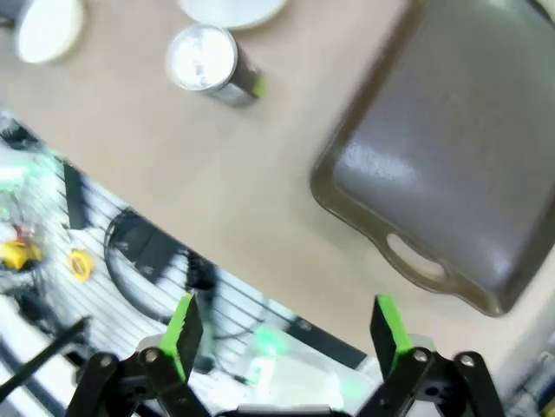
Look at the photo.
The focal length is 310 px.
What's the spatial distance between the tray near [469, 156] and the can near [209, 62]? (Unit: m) about 0.271 m
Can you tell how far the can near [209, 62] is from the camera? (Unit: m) about 0.201 m
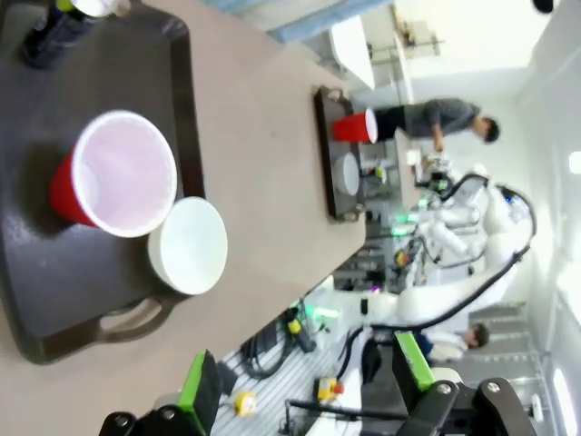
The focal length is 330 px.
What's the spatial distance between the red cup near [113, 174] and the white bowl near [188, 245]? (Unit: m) about 0.118 m
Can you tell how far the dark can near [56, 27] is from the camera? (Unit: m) about 0.188 m
